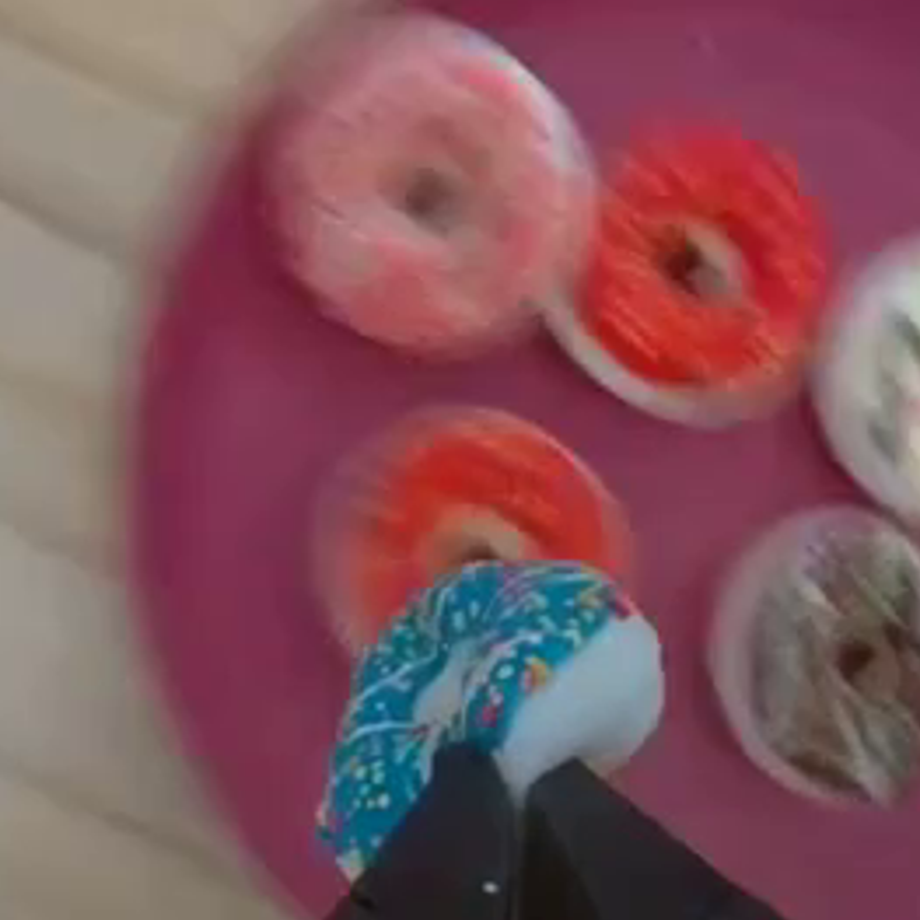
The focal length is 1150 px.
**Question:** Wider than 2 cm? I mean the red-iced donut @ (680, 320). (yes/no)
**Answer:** yes

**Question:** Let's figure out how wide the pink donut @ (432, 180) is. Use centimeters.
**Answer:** approximately 5.2 cm

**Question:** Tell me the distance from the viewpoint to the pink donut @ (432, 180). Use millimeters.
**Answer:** approximately 186 mm

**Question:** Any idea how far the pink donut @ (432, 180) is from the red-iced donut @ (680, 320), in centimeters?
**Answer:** approximately 4.7 cm

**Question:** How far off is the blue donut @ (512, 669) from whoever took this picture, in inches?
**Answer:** approximately 4.4 in

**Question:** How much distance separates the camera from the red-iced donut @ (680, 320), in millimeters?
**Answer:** approximately 191 mm

